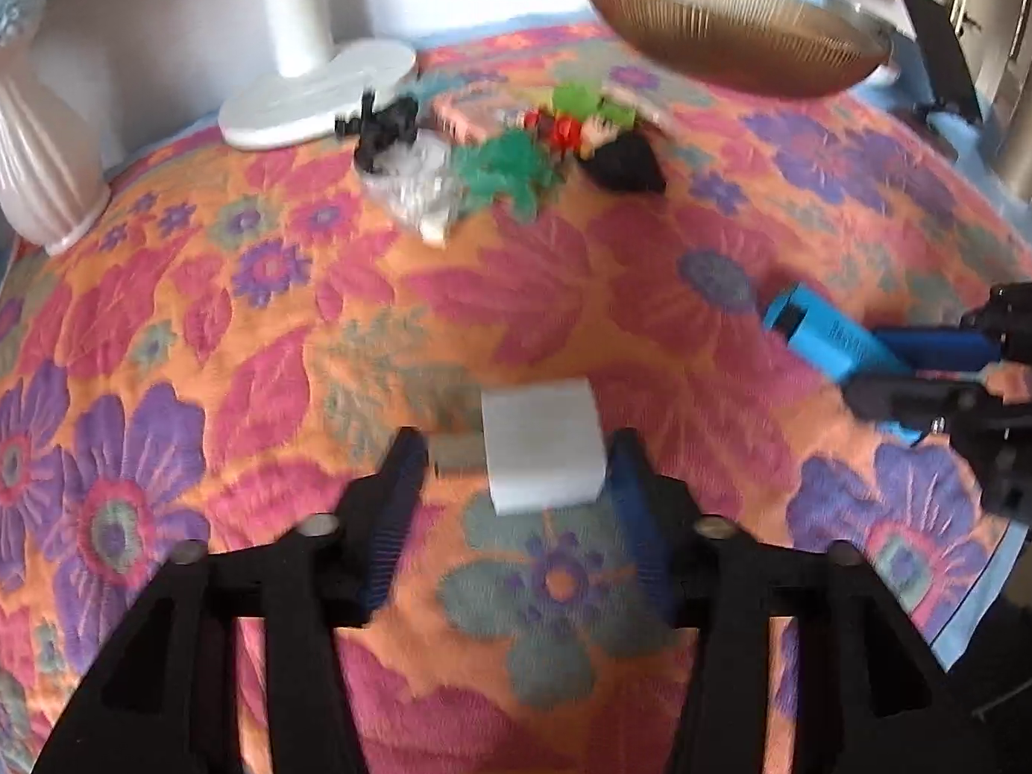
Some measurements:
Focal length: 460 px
[request] Which way across the photo must the flowery cloth near [230, 352] be dragged so that it reaches the white charger cube near [545, 443]? Answer right or left.
[reply] Right.
[request] Looking at this image, is the white charger cube near [545, 443] narrow enough for a gripper whose fingers open to 10 millimetres?
[reply] No.
